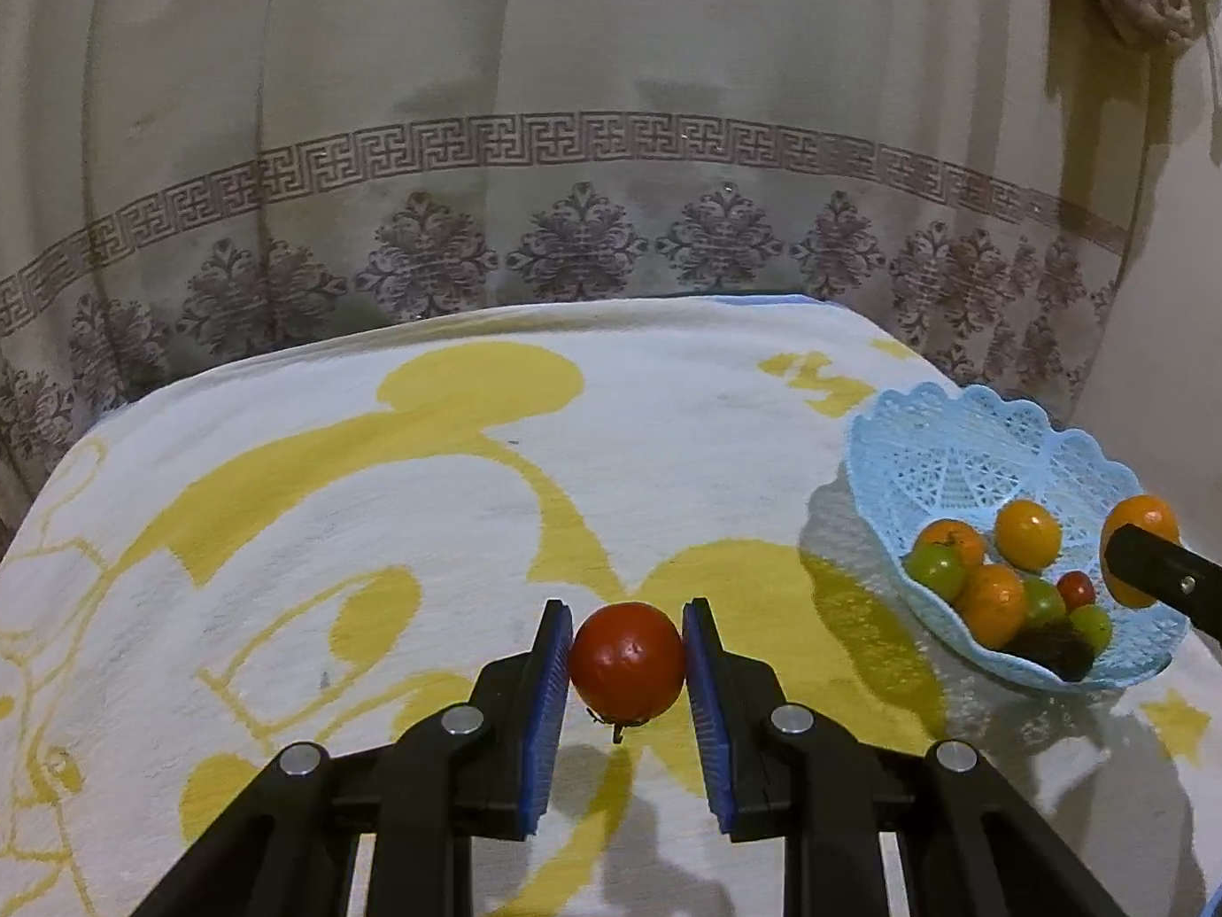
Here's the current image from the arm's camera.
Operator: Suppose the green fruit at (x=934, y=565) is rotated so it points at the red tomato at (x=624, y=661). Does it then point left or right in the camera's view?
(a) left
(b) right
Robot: a
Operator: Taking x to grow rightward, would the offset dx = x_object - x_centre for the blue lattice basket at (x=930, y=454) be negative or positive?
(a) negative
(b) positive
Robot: b
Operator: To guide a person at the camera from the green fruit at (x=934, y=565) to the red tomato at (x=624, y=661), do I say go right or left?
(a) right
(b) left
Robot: b
